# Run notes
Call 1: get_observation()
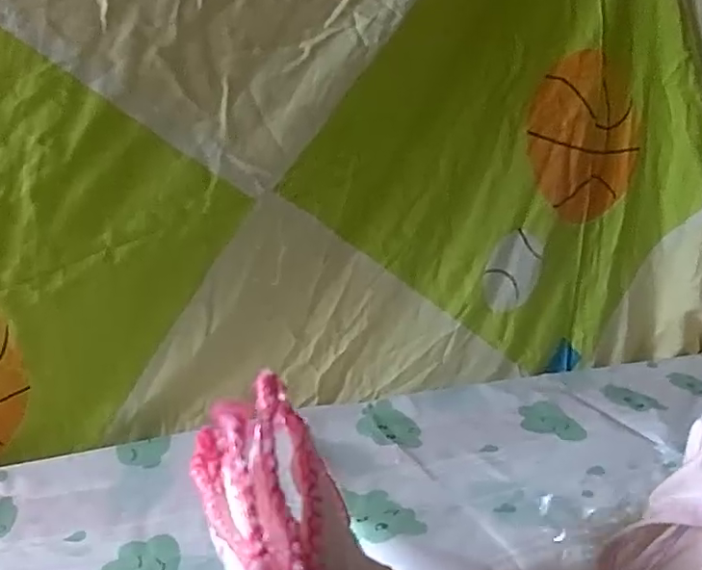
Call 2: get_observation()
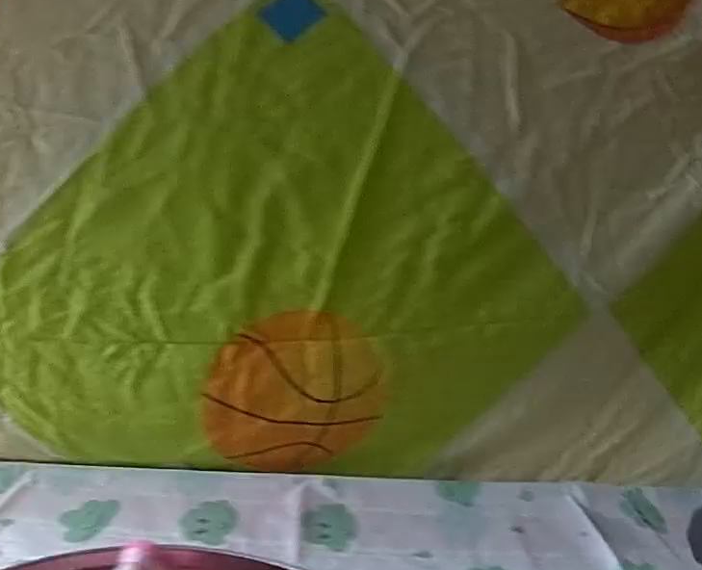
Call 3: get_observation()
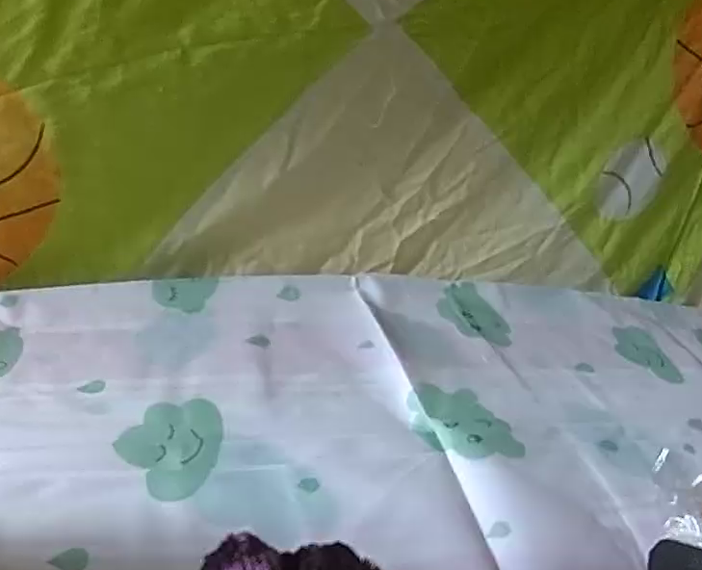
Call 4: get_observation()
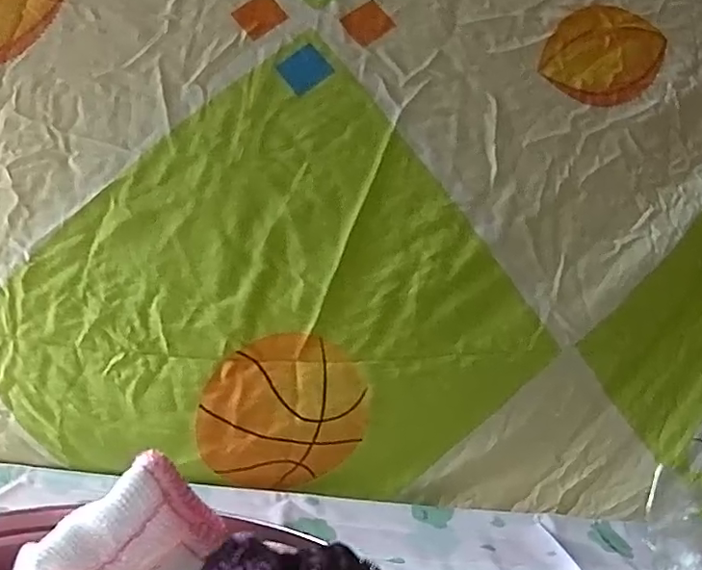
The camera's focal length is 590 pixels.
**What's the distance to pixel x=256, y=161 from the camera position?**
47.5 centimeters

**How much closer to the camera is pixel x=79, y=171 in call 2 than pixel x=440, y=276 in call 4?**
8.6 centimeters

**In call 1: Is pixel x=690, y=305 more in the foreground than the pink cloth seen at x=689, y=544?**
No

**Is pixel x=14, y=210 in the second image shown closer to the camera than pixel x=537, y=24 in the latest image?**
Yes

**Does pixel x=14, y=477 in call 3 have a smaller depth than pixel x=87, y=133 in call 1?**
Yes

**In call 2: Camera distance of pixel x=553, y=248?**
44.9 centimeters

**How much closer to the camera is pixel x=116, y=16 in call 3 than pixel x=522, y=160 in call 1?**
21.2 centimeters

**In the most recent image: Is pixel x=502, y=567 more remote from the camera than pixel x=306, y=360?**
No

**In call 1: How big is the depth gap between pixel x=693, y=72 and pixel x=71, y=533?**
21.1 centimeters

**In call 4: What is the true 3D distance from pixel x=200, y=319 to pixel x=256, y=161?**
13.8 centimeters

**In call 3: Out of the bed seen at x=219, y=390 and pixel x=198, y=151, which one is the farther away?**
Pixel x=198, y=151

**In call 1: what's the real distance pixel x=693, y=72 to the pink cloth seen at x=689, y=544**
51.5 centimeters

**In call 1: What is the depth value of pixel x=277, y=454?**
11.2 centimeters

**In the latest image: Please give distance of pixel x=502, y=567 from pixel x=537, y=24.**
47.9 centimeters

